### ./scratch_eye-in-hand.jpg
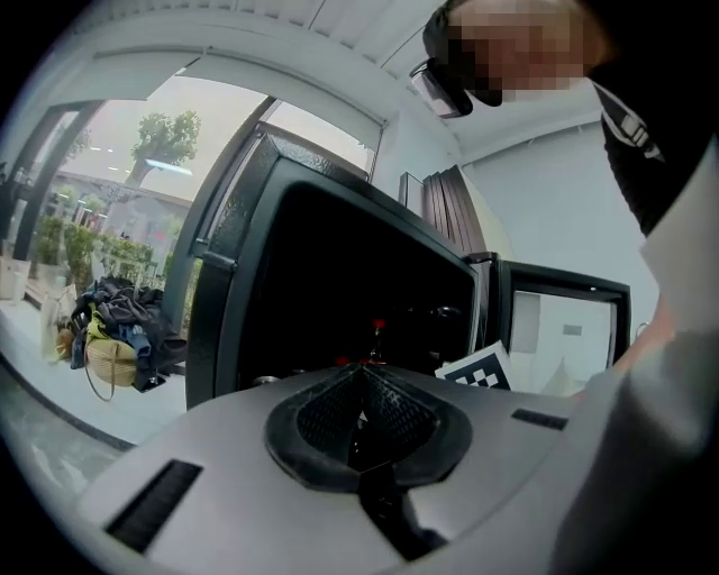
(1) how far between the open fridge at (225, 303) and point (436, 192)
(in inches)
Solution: Approximately 42.9 inches
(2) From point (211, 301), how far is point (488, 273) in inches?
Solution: Approximately 14.4 inches
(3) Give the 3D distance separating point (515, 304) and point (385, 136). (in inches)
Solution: Approximately 63.7 inches
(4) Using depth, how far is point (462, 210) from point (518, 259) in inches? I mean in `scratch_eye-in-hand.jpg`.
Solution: Approximately 35.9 inches
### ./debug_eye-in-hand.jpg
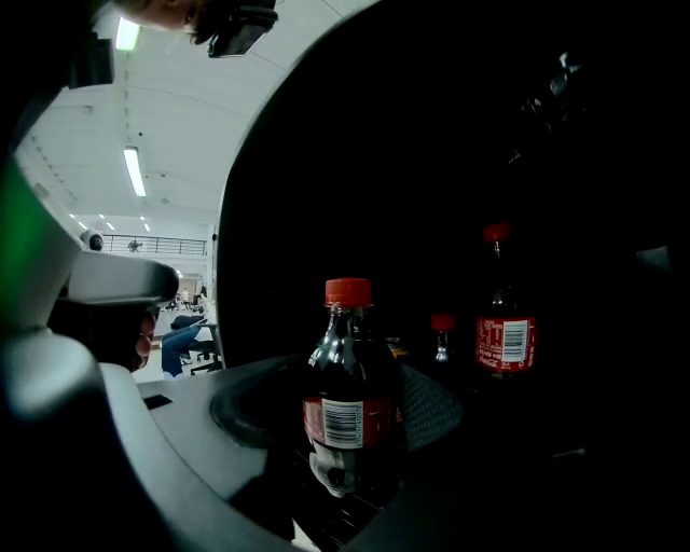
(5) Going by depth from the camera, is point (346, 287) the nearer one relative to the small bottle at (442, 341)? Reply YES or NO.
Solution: YES
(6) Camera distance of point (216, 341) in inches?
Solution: Approximately 51.6 inches
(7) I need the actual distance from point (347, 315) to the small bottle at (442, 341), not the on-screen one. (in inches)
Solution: Approximately 5.6 inches
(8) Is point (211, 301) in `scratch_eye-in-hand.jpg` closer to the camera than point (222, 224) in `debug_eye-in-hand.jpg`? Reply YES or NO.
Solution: YES
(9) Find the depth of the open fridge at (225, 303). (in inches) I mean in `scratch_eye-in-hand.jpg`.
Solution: Approximately 3.5 inches
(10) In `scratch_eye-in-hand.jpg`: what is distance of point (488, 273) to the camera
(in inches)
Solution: Approximately 10.3 inches
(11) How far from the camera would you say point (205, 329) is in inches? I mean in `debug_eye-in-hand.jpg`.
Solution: Approximately 49.4 inches
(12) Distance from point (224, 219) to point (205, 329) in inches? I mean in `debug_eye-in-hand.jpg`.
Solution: Approximately 68.2 inches
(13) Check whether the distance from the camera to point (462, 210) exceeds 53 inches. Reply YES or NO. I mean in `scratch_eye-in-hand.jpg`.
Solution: NO
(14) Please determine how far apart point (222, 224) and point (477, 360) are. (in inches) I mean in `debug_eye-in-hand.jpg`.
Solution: Approximately 13.0 inches
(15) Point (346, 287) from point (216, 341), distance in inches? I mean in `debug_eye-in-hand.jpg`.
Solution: Approximately 74.3 inches
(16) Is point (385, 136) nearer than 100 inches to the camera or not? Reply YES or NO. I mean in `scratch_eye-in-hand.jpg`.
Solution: YES
